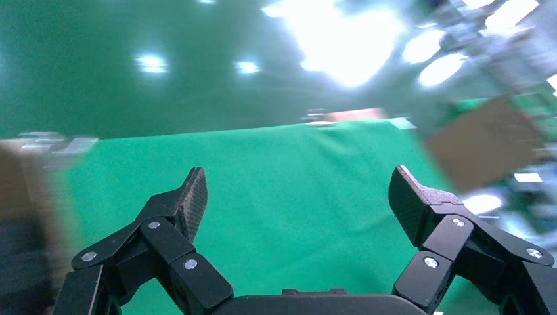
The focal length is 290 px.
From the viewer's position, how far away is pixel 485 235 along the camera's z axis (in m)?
0.10

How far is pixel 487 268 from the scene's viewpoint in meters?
0.10

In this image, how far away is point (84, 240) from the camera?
387mm

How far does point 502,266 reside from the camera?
9.6 centimetres
